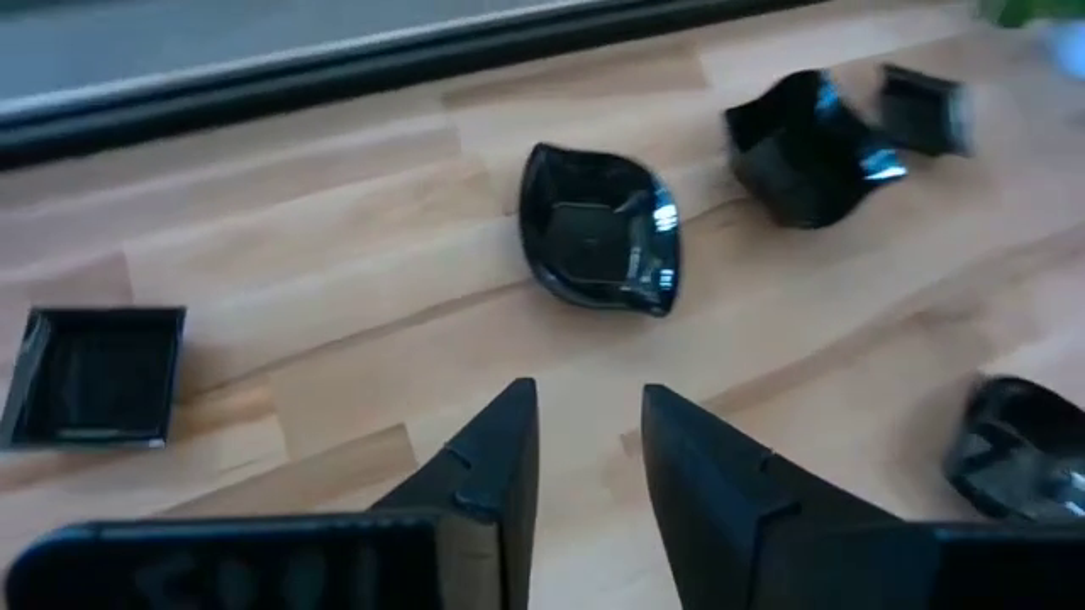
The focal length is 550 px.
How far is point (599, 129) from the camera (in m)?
0.333
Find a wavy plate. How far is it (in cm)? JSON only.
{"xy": [597, 229], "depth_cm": 29.4}
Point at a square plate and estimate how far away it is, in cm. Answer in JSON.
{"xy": [94, 377], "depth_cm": 23.9}
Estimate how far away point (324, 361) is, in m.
0.266
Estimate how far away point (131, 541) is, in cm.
3.5
